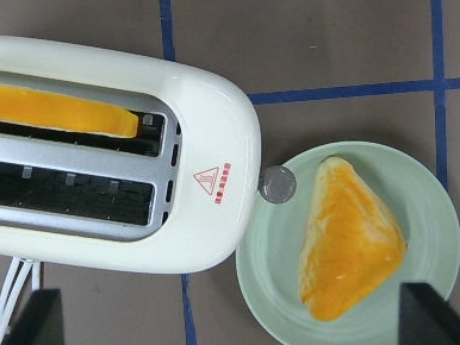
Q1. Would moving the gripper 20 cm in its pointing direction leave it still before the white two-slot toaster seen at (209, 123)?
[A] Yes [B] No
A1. B

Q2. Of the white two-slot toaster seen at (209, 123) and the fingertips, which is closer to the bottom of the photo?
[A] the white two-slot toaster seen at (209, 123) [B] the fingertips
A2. B

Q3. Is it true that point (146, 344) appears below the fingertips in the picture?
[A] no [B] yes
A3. B

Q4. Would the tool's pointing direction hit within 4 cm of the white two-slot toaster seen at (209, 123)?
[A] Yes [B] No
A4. A

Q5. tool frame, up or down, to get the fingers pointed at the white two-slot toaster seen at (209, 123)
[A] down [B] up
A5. B

